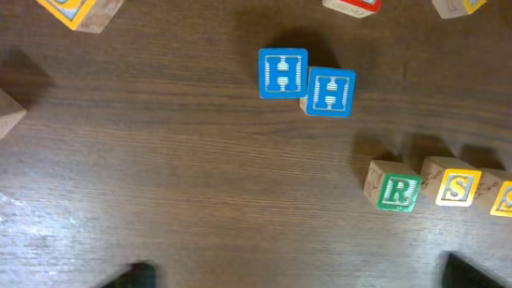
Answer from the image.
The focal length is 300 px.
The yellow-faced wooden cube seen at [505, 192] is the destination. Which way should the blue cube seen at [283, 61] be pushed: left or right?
right
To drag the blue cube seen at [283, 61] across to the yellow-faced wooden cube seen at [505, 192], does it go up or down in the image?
down
